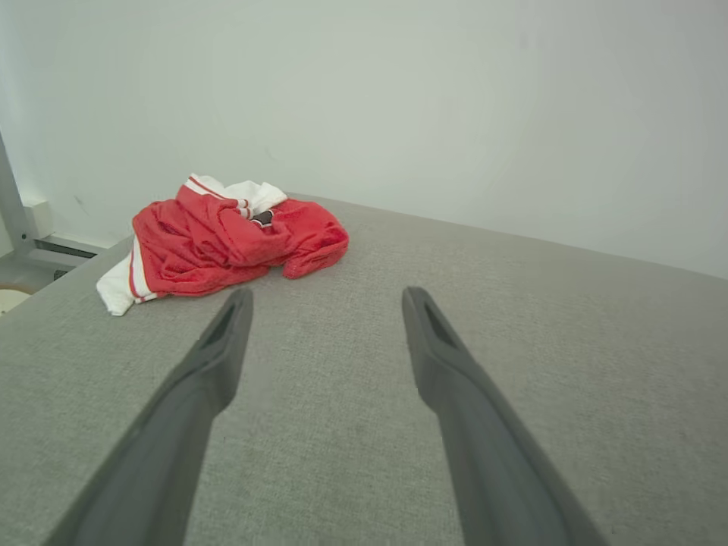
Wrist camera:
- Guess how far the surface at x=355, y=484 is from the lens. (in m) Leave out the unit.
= 0.196
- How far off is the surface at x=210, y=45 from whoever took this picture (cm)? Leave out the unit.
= 63.6
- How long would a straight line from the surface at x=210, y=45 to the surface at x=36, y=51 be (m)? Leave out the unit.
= 0.392
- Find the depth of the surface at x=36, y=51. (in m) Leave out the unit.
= 0.672
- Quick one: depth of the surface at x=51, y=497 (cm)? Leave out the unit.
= 17.0
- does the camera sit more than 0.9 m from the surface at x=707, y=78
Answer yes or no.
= no
